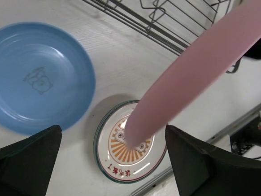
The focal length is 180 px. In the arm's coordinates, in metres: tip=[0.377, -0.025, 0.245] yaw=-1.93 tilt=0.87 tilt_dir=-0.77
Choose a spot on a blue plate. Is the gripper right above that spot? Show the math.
Blue plate: at (31, 76)
Going straight down, the gripper lands at: (66, 107)
Offset right in the image ≈ -0.060 m
Offset up in the image ≈ 0.058 m
Image right, in the arm's axes = (cos(yaw), sin(yaw)) = (cos(-1.93), sin(-1.93)) = (-0.352, -0.936)
Image up, in the arm's axes = (-sin(yaw), cos(yaw)) = (0.936, -0.352)
Move = offset right × image right + offset up × image up = -0.060 × (-0.352, -0.936) + 0.058 × (0.936, -0.352) = (0.075, 0.036) m
Target = tip + move = (0.377, -0.025) + (0.075, 0.036) = (0.452, 0.011) m
Distance to move = √(0.075² + 0.036²) = 0.083 m
Lined up (within 0.02 m)? 0.083 ≥ 0.02, so no
